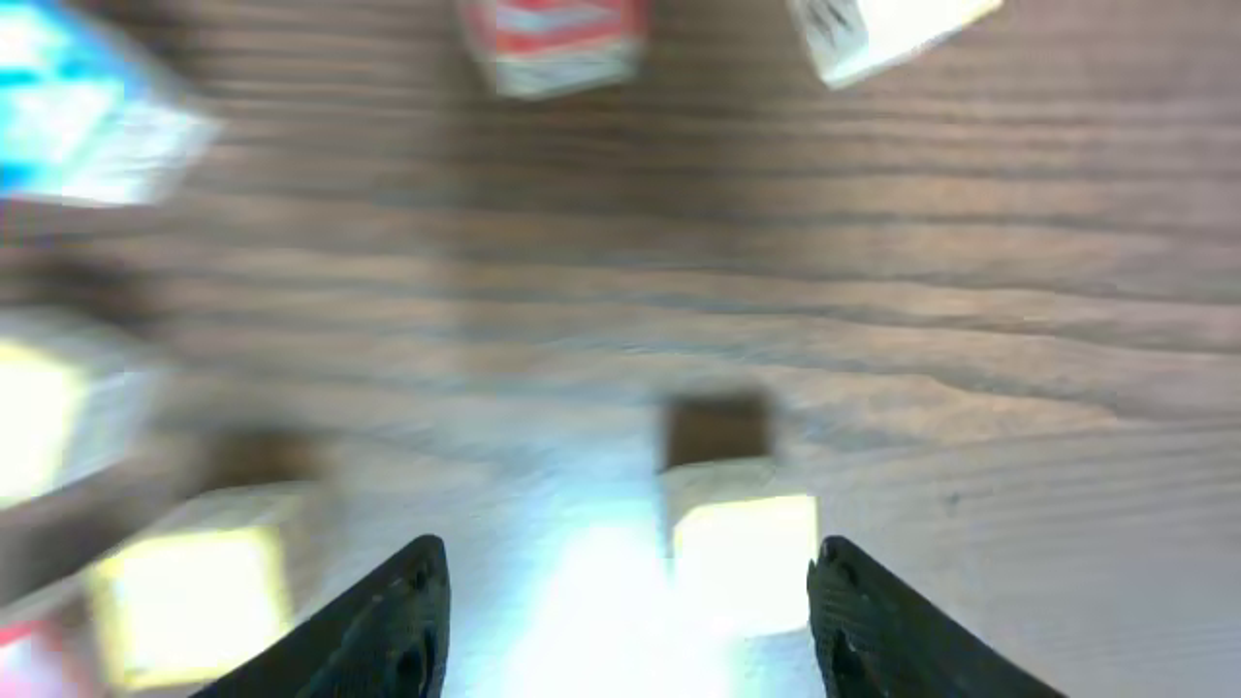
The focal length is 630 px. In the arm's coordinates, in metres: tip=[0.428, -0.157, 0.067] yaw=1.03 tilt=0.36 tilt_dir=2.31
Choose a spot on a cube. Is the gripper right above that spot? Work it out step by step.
Cube: pixel (743, 520)
Going straight down, the gripper lands at: (591, 446)
Gap right in the picture ≈ 0.033 m
Gap up in the picture ≈ -0.010 m
Picture right, in the arm's axes = (cos(yaw), sin(yaw)) = (cos(1.03), sin(1.03)) = (0.515, 0.857)
Picture up, in the arm's axes = (-sin(yaw), cos(yaw)) = (-0.857, 0.515)
Move = gap right * picture right + gap up * picture up = 0.033 * (0.515, 0.857) + (-0.010) * (-0.857, 0.515) = (0.026, 0.023) m
New position = tip + move = (0.428, -0.157) + (0.026, 0.023) = (0.454, -0.134) m
Distance to move = sqrt(0.026^2 + 0.023^2) = 0.035 m
Lined up (within 0.02 m)? 0.035 >= 0.02, so no
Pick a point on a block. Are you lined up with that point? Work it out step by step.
Block: pixel (80, 371)
Going straight down, the gripper lands at: (591, 446)
Gap right in the picture ≈ -0.109 m
Gap up in the picture ≈ 0.023 m
Picture right, in the arm's axes = (cos(yaw), sin(yaw)) = (cos(1.03), sin(1.03)) = (0.515, 0.857)
Picture up, in the arm's axes = (-sin(yaw), cos(yaw)) = (-0.857, 0.515)
Move = gap right * picture right + gap up * picture up = -0.109 * (0.515, 0.857) + 0.023 * (-0.857, 0.515) = (-0.076, -0.082) m
New position = tip + move = (0.428, -0.157) + (-0.076, -0.082) = (0.352, -0.239) m
Distance to move = sqrt((-0.076)^2 + (-0.082)^2) = 0.112 m
Lined up (within 0.02 m)? 0.112 >= 0.02, so no
